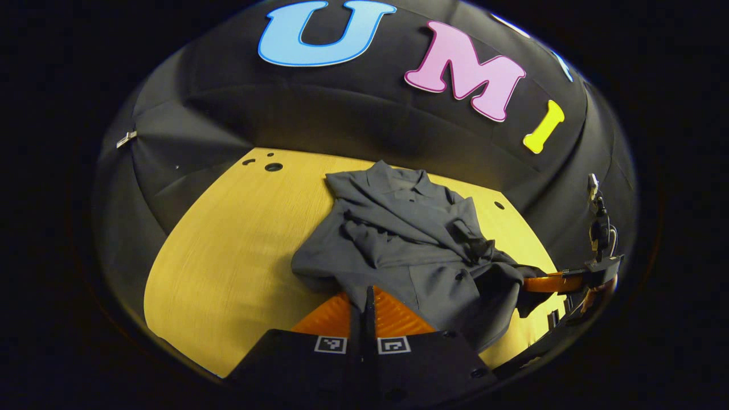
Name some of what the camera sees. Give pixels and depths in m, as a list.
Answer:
- grey collared shirt [399, 233]: 0.319 m
- yellow wooden table [227, 245]: 0.242 m

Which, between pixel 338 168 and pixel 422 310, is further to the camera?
pixel 338 168

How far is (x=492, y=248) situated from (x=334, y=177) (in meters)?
0.387

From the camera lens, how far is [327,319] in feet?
0.284

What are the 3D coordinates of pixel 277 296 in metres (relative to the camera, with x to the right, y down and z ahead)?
(-0.119, 0.137, 0.203)

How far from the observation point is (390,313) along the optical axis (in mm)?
95

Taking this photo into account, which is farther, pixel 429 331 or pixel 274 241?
pixel 274 241

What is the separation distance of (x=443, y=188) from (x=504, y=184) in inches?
16.82

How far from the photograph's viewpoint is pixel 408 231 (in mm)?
323

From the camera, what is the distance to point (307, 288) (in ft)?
0.744

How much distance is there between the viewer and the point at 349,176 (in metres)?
0.444

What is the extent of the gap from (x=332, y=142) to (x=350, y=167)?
111 mm

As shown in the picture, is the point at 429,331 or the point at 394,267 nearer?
the point at 429,331

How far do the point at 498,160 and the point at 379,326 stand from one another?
74.5 centimetres

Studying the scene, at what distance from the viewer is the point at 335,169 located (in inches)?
20.15

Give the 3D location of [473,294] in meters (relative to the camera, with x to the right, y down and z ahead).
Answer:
(0.181, 0.160, 0.231)

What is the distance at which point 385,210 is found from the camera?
355 millimetres

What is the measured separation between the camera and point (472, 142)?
491 mm
